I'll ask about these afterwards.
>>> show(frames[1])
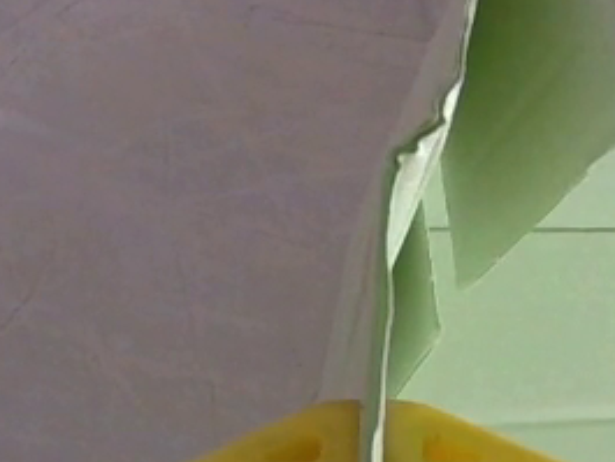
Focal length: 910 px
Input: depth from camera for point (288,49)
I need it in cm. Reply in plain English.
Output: Roughly 19.7 centimetres from the viewpoint.
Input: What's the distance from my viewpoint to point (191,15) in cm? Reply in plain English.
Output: It's roughly 19.7 centimetres from the lens.
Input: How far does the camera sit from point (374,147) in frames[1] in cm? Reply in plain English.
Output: Somewhere near 18.9 centimetres.
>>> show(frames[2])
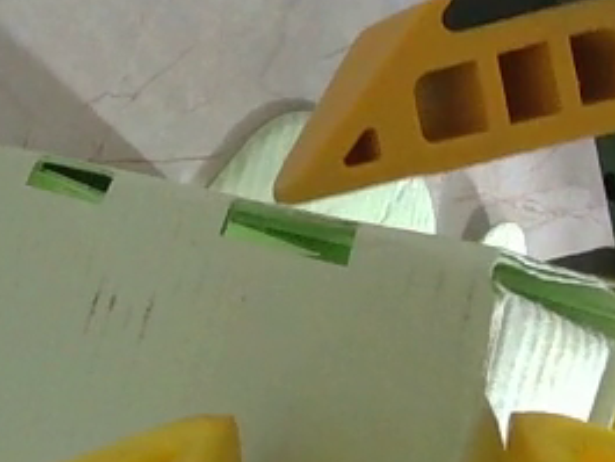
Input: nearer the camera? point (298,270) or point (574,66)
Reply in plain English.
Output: Should be point (298,270).
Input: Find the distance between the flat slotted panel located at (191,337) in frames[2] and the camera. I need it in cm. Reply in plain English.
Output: 11.0 centimetres, roughly.
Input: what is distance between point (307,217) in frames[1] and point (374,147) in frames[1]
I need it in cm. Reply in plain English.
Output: Roughly 2.2 centimetres.
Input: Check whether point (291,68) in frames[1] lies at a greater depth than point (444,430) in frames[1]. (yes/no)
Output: yes
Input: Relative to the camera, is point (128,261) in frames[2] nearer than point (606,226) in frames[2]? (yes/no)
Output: yes
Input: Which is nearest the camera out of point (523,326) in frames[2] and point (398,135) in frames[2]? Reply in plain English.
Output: Point (523,326) in frames[2] is closer to the camera.
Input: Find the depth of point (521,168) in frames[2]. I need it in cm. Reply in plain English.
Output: 27.5 centimetres from the camera.
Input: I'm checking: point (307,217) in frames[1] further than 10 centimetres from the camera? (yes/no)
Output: yes
